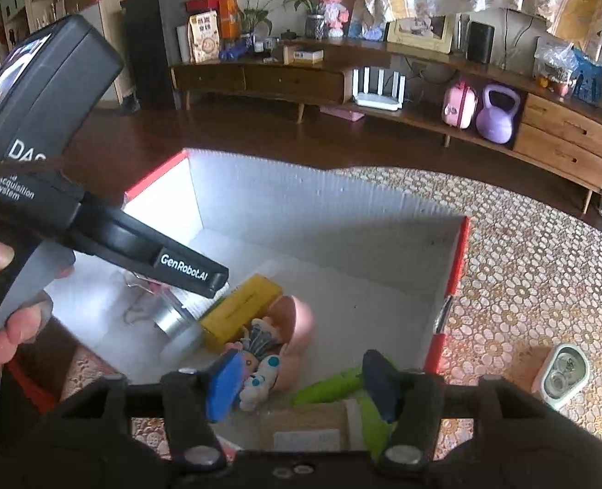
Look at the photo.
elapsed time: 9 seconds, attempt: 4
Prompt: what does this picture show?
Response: a gripper's view of an open box of small items on a patterned table, with a handheld device reaching in from the left and a wooden cabinet in the background.

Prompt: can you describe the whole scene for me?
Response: an open box with a pale inside and red edges sits on a table with a flowery cover, holding a yellow carton, some little figurines and a few green things. a hand on the left holds a dark device that reaches over the box, and a dark gripper shows along the bottom. behind it there's a long wooden cabinet with a white router, a purple kettlebell and other household stuff.

Prompt: I'm trying to tell which is farther from the camera, the small doll @ (261, 372) or the point at (392, 257).
Response: point at (392, 257)

Prompt: Pick the farther one: the point at (396, 245) or the point at (444, 63).
Response: point at (444, 63)

Prompt: Determine the distance from the point @ (335, 388) to the patterned table @ (541, 285). Answer in inches. Round it. Number only.
Response: 11

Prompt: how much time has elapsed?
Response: 9 seconds

Prompt: quick q: the point @ (335, 388) farther from cam than the patterned table @ (541, 285)? Answer yes or no.
Response: no

